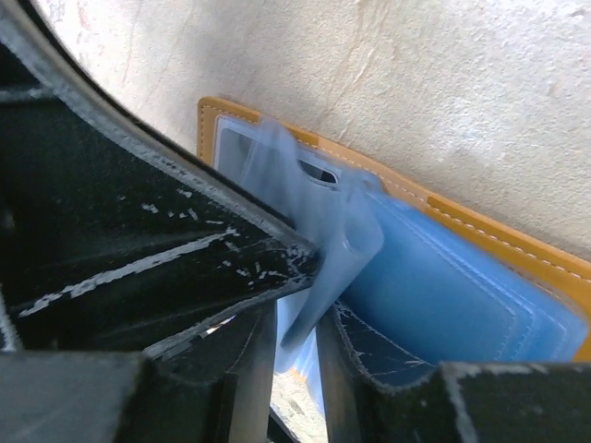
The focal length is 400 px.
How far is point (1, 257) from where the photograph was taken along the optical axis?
0.078 metres

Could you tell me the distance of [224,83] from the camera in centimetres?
15.5

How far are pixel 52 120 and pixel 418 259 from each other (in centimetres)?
9.2

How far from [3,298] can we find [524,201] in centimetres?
11.8

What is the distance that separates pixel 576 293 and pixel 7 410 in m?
0.108

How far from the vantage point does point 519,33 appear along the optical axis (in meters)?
0.089

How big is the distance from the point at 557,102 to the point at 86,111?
9.9cm

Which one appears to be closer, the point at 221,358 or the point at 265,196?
the point at 221,358

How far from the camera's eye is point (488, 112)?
97 millimetres

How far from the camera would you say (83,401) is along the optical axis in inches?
1.23

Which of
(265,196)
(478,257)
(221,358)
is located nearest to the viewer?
(221,358)

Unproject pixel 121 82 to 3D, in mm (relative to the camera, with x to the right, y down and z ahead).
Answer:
(-88, -71, 205)

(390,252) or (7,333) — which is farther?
(390,252)

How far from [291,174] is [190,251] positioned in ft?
0.165

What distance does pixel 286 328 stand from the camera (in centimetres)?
14.3

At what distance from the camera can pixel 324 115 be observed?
0.129 m

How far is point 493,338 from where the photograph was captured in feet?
0.311

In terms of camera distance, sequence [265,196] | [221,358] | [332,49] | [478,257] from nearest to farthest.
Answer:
[221,358] < [478,257] < [332,49] < [265,196]

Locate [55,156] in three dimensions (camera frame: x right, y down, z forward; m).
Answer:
(-0.048, -0.013, 0.081)

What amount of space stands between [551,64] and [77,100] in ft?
0.321

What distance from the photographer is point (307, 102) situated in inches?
5.21

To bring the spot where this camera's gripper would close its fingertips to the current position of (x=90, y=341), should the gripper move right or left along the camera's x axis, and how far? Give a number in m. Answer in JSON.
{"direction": "left", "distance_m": 0.050}

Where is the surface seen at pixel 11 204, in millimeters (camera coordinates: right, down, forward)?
(-57, -3, 80)

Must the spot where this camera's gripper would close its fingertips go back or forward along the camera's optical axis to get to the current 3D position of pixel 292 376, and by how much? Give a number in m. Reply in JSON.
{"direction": "forward", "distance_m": 0.034}

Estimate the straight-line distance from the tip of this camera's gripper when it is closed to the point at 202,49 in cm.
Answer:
10.3

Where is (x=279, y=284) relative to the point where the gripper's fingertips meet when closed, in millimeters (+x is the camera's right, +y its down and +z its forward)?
(-5, -10, -30)

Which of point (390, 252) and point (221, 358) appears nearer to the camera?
point (221, 358)
